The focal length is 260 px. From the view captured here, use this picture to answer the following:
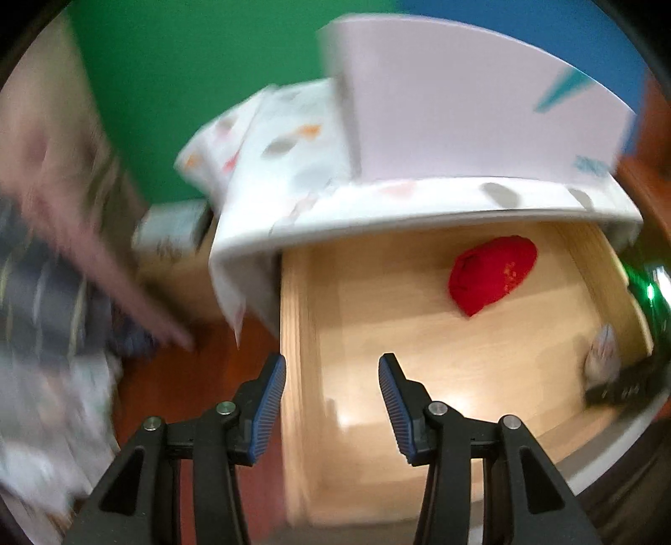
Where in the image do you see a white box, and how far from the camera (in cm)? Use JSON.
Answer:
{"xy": [461, 109], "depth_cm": 11.3}

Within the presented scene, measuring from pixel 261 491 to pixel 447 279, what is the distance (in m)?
0.552

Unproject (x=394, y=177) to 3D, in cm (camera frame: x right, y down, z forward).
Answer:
(4.3, -7.5, 16.0)

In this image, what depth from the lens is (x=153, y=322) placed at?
1.533 feet

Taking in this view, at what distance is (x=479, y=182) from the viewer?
15.2 centimetres

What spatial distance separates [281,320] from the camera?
0.194 meters

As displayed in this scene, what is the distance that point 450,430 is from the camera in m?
0.063

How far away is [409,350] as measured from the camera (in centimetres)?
23.8

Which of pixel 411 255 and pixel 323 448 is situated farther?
pixel 411 255

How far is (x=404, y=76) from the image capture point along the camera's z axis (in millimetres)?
100

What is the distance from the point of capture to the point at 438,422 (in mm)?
68

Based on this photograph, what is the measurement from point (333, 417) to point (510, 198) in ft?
0.750

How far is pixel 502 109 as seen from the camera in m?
0.107

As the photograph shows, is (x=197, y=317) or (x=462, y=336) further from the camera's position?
(x=197, y=317)

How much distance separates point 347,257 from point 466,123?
0.205 metres

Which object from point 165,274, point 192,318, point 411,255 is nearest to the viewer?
point 411,255

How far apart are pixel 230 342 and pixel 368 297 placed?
46.6 centimetres

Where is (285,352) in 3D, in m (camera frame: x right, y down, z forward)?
(-0.032, 0.046, 0.178)

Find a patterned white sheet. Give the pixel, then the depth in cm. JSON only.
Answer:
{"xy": [294, 168], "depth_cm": 18.5}

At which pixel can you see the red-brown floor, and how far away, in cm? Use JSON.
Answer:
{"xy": [185, 386], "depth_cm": 56.2}
